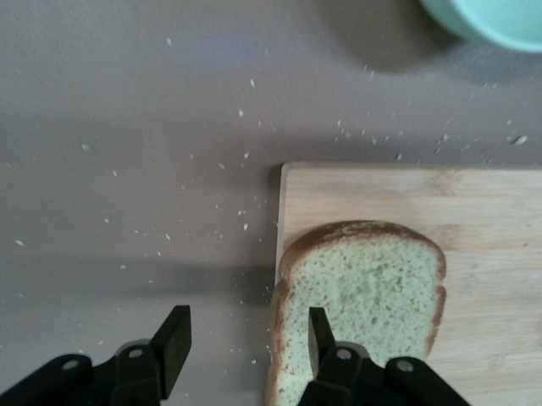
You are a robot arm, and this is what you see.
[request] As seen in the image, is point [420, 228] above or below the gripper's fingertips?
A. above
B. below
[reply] A. above
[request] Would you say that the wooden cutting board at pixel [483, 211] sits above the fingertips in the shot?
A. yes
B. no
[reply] A. yes
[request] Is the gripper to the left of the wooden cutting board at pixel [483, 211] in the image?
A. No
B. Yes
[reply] B. Yes
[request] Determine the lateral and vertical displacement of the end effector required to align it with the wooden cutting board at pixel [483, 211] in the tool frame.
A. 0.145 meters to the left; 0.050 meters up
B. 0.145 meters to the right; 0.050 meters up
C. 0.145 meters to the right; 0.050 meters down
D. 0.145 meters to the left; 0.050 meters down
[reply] B. 0.145 meters to the right; 0.050 meters up
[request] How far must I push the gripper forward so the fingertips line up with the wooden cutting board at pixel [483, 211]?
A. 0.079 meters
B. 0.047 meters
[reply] B. 0.047 meters
